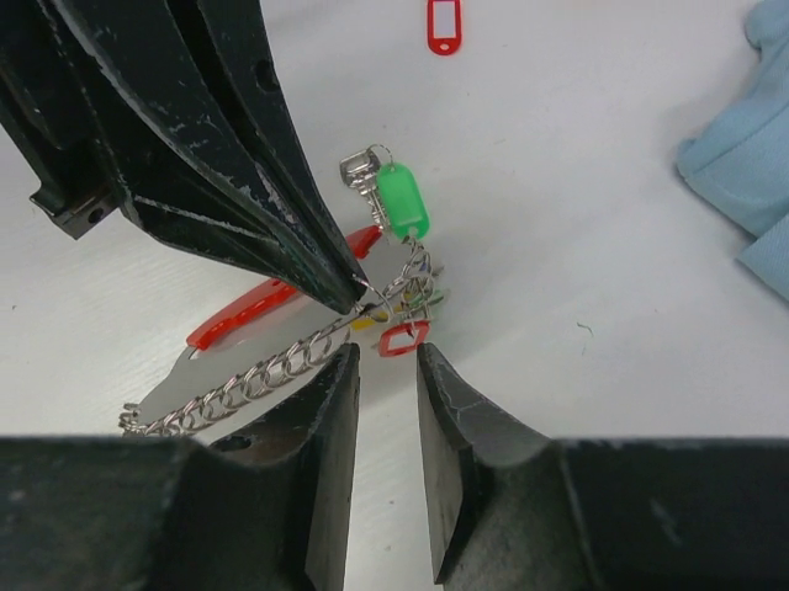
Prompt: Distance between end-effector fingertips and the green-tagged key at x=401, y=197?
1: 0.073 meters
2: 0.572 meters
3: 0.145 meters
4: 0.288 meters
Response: 3: 0.145 meters

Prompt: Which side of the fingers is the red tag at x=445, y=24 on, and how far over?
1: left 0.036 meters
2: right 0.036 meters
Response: 2: right 0.036 meters

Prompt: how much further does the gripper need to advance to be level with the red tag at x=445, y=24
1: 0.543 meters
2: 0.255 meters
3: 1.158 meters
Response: 2: 0.255 meters

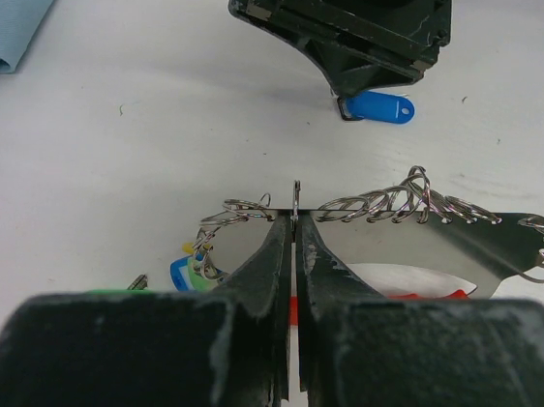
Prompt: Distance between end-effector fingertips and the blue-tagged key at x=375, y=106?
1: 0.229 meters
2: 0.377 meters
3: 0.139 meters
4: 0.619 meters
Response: 3: 0.139 meters

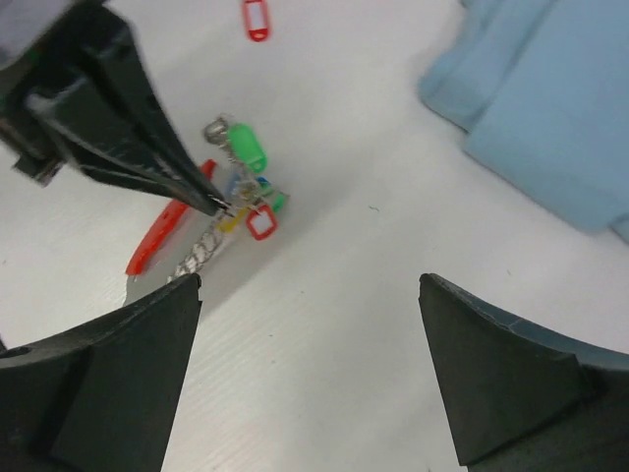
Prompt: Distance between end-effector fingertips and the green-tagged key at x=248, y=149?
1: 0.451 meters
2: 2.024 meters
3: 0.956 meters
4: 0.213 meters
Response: 4: 0.213 meters

